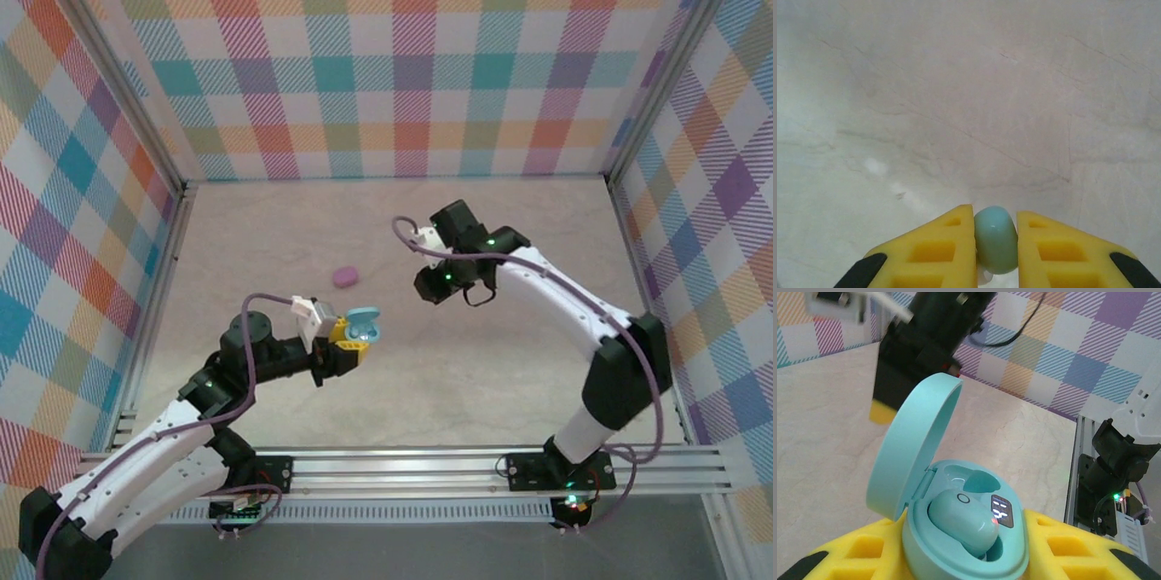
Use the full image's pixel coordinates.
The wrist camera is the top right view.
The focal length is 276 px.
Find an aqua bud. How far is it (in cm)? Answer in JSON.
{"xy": [996, 239], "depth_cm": 8.0}
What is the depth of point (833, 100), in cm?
28.5
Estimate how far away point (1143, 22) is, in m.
0.235
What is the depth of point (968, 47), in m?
0.261
